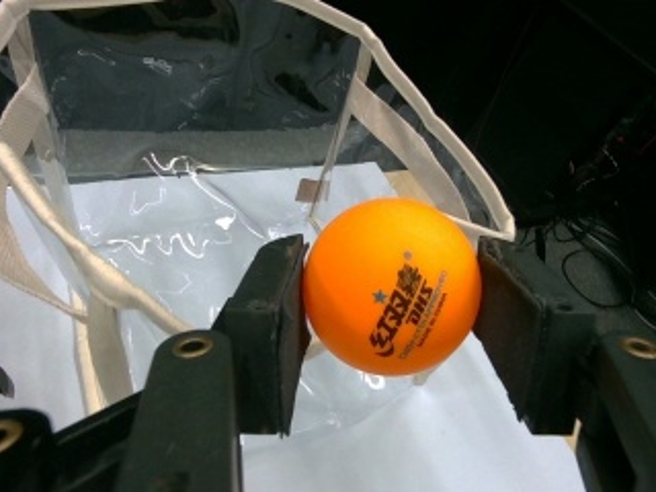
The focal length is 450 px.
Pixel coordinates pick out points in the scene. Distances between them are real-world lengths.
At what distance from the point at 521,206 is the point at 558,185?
164 millimetres

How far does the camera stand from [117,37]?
11.65 inches

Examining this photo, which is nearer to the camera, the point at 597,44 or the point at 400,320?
the point at 400,320

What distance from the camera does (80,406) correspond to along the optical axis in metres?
0.305

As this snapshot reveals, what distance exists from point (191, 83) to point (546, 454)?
0.422m

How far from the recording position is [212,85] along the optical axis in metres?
0.360

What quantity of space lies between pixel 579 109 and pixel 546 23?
0.287 m

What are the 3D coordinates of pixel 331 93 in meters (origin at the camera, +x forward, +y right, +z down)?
(0.369, 0.003, -0.126)

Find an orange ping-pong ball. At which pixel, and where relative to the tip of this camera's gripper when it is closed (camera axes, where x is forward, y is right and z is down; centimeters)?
(392, 285), offset (-3.0, -0.3, 0.1)

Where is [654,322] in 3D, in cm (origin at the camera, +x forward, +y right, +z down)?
(146.3, 112.8, 26.6)

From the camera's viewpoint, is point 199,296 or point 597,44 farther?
point 597,44

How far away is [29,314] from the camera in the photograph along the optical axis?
336mm

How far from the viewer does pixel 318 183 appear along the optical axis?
44.2 centimetres

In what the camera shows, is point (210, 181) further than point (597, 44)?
No

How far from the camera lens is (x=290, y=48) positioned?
1.139 ft

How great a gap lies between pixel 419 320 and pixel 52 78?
0.297 m

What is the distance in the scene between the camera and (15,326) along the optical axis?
0.328 meters

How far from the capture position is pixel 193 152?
1.322 ft
